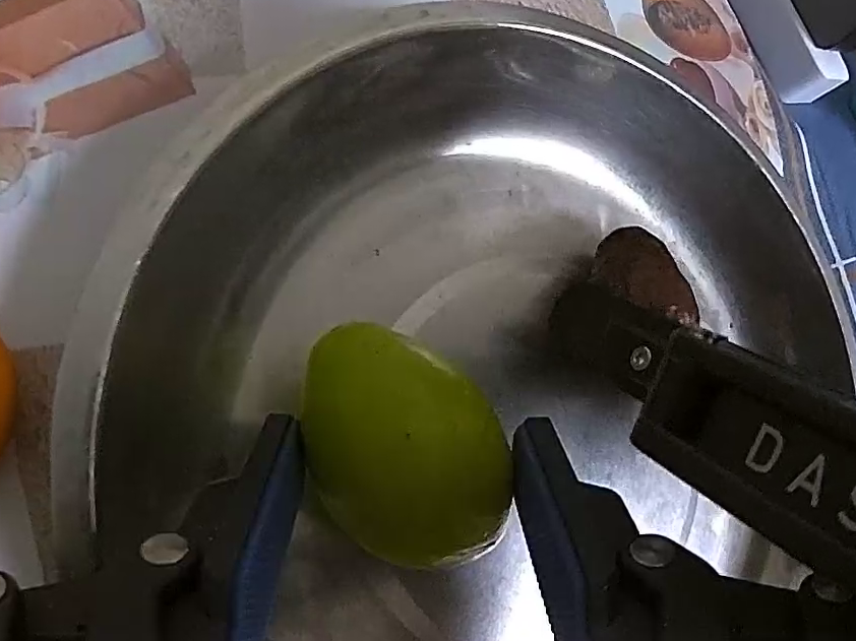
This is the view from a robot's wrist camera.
The green fruit located at <409, 466>: how wide? In m, please. Roughly is fine.
Answer:
0.04 m
Camera distance of the green fruit located at <409, 466>? In m, please. Roughly is fine.
Answer:
0.10 m
How far into the scene is the metal bowl located at <420, 178>, counting from the camera? In m, please. Roughly is fine.
Answer:
0.16 m
